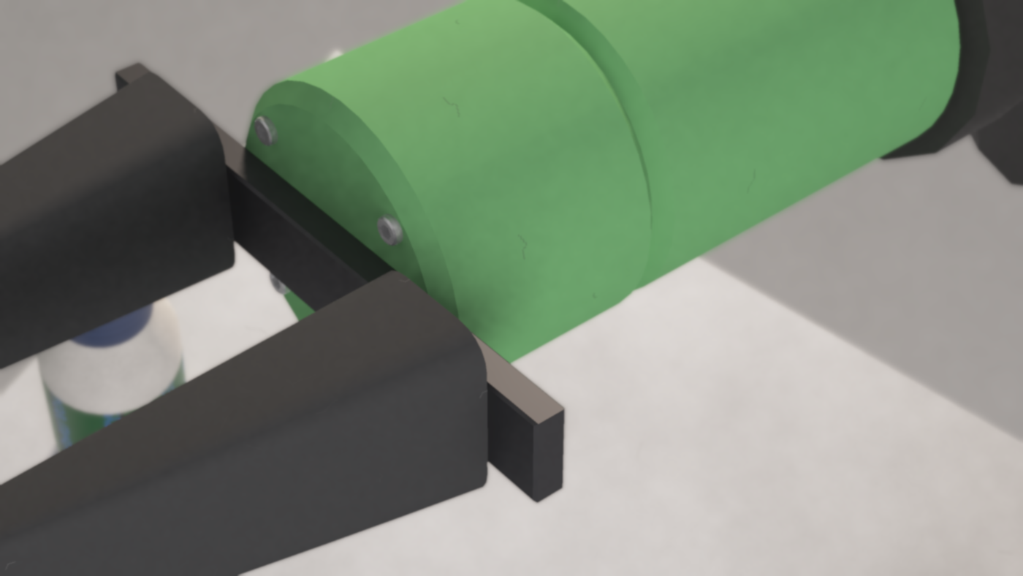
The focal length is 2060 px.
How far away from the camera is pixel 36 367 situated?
0.690 metres

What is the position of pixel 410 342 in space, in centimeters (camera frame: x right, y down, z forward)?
(-1.5, 0.8, 29.9)

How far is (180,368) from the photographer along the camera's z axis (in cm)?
63.0

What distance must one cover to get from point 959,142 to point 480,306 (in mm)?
1702

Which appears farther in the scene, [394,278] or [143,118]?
[143,118]

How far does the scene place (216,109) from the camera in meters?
1.921

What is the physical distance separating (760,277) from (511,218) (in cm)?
155.2

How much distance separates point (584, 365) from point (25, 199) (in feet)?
1.293

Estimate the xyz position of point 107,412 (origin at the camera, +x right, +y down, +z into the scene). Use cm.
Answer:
(-12.1, 3.7, 61.5)

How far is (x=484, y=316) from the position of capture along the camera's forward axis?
32.5 centimetres

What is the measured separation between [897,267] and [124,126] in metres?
1.591

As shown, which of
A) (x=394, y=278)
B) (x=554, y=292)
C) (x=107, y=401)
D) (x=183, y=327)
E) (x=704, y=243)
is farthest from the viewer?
(x=183, y=327)

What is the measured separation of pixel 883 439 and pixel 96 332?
27.0cm

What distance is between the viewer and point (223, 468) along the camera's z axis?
28.6cm

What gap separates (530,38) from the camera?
0.336 metres

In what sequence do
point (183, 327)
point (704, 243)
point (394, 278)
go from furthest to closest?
1. point (183, 327)
2. point (704, 243)
3. point (394, 278)

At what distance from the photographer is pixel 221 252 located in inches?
13.94

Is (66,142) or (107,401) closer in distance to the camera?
(66,142)

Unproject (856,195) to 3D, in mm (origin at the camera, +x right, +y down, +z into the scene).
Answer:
(321, -86, 1919)

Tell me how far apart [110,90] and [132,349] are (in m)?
1.363

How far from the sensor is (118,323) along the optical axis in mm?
590

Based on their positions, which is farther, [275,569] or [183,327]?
[183,327]

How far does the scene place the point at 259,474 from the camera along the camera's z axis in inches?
11.43
